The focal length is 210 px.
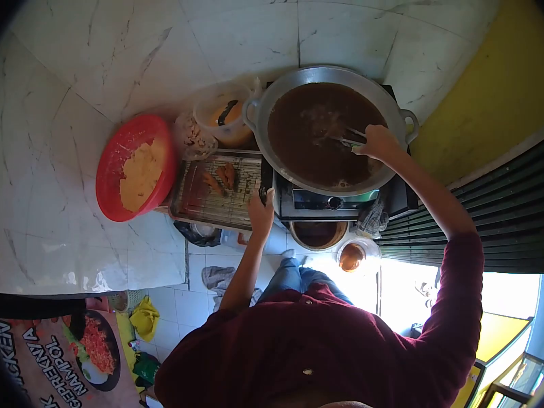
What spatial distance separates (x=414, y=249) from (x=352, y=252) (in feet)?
1.874

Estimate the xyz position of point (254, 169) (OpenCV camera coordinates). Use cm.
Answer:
(-6.5, -12.4, 75.6)

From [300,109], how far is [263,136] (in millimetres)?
146

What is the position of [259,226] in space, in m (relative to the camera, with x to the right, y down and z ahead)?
(-0.029, 0.052, 0.492)

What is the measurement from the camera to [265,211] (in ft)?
1.654

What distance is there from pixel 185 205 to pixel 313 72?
65.9cm

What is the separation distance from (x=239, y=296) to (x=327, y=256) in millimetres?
1015

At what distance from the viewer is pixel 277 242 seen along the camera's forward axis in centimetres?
136.4

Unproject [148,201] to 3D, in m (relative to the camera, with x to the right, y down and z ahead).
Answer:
(-0.413, -0.007, 0.615)

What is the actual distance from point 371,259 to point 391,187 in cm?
83.7

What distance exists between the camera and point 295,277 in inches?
32.22

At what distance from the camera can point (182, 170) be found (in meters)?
0.773

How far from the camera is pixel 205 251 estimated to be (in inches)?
57.08

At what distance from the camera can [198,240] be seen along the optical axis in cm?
129.4

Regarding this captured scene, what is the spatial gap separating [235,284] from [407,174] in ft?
1.385

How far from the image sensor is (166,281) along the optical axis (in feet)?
3.870

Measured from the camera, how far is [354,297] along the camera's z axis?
4.074ft

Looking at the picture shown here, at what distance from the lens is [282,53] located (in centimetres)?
52.7
